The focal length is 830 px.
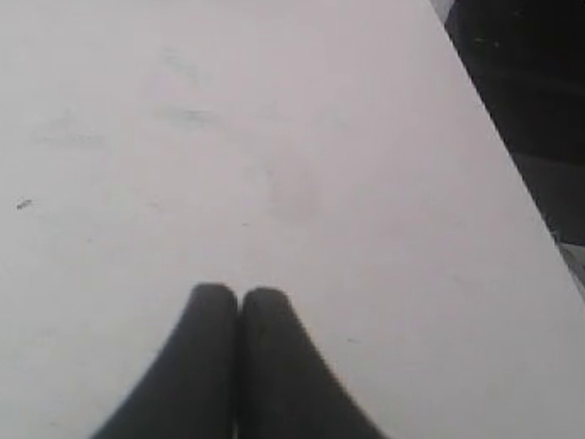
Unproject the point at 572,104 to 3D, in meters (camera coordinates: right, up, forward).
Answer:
(0.643, 0.268, 1.962)

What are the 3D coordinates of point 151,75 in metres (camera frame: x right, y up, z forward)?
(-0.072, 0.074, 0.420)

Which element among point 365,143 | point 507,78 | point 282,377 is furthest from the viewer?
point 507,78

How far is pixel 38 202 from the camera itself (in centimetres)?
33.3

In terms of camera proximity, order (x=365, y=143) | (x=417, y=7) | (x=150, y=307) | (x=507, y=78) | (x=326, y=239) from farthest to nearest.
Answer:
1. (x=507, y=78)
2. (x=417, y=7)
3. (x=365, y=143)
4. (x=326, y=239)
5. (x=150, y=307)

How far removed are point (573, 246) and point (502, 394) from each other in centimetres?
159.8

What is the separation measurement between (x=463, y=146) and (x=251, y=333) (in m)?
0.392

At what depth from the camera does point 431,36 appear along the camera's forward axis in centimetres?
55.6

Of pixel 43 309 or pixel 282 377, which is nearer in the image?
pixel 282 377

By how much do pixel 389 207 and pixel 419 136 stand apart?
72 mm

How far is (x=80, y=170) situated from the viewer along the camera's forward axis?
0.354 m

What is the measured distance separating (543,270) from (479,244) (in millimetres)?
32

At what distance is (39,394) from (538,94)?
1.805 metres

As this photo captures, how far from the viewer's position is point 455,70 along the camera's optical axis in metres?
0.532

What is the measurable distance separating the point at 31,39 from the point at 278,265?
17.4 cm

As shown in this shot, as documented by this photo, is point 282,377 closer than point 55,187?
Yes

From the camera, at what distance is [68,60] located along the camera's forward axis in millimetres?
406

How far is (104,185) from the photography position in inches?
13.91

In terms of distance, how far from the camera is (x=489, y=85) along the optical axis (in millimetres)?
1897

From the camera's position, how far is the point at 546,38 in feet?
6.034

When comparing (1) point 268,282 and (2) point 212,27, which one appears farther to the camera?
(2) point 212,27

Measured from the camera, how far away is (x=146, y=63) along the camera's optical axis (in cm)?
42.7

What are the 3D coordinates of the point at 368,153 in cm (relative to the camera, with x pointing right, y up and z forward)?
(4.0, 3.4, 43.6)
